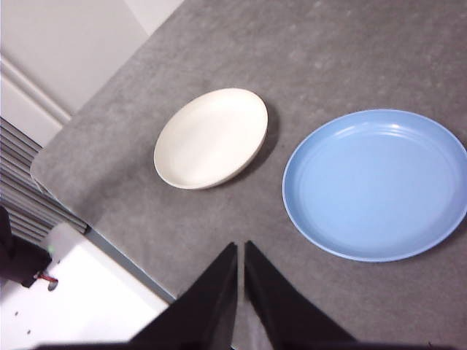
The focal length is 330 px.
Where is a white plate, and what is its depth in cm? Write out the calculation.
Pixel: (212, 138)
Opposite edges: (162, 178), (261, 99)
Apparent size = √((261 − 162)² + (178 − 99)²) = 127 px
Physical size ≈ 19.6 cm
Distance = focal length × physical size / apparent size = 330 × 19.6 / 127 = 50.9 cm
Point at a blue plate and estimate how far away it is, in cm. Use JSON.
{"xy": [375, 183], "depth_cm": 38.5}
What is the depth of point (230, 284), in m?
0.097
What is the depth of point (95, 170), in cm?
62.5
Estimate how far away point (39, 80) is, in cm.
123.8
